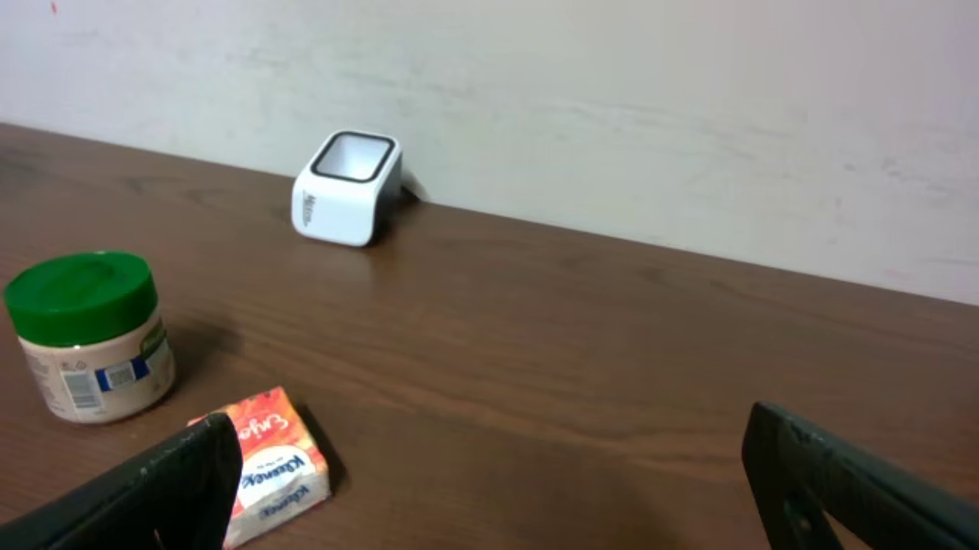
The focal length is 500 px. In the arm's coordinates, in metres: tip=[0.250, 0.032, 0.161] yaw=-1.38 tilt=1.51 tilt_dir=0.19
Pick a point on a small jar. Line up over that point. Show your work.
Small jar: pixel (83, 307)
Going straight down, the gripper lands: below the picture
Offset right in the picture ≈ -0.198 m
Offset up in the picture ≈ 0.143 m
Picture right, in the arm's axes = (cos(yaw), sin(yaw)) = (cos(-1.38), sin(-1.38)) = (0.190, -0.982)
Picture up, in the arm's axes = (-sin(yaw), cos(yaw)) = (0.982, 0.190)
Move = offset right × picture right + offset up × picture up = -0.198 × (0.190, -0.982) + 0.143 × (0.982, 0.190) = (0.103, 0.222) m
Goal = tip + move = (0.250, 0.032) + (0.103, 0.222) = (0.353, 0.254) m
Length of the move = √(0.103² + 0.222²) = 0.245 m
Lined up before the move (within 0.02 m)? 0.245 ≥ 0.02, so no
